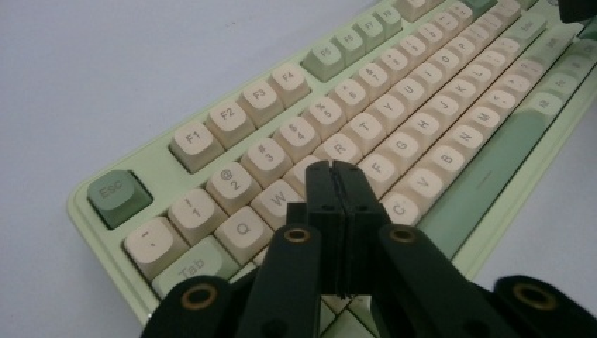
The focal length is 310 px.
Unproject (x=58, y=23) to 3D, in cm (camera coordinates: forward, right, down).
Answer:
(23.6, -18.7, -11.4)

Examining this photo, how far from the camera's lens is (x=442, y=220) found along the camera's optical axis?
12.8 centimetres

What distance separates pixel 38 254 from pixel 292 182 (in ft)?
0.41

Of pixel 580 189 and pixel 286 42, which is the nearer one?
pixel 580 189

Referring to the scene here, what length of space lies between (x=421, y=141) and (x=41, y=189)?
198 millimetres

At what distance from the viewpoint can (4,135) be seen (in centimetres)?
17.8

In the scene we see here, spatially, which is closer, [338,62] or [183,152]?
[183,152]

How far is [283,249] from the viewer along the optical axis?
6.4cm

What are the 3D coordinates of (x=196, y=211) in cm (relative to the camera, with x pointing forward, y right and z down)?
(12.0, -4.0, 1.7)

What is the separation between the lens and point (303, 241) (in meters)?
0.07

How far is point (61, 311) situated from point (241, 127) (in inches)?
4.36

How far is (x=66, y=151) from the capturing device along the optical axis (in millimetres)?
174

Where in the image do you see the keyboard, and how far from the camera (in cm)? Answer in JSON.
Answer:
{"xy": [393, 120], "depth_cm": 15.4}

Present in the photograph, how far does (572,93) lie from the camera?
175mm

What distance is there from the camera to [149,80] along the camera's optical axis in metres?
0.21

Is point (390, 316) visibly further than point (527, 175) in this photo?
No

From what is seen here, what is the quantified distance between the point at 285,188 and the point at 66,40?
0.718 feet

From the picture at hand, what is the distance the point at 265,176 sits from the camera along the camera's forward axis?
13.2 cm
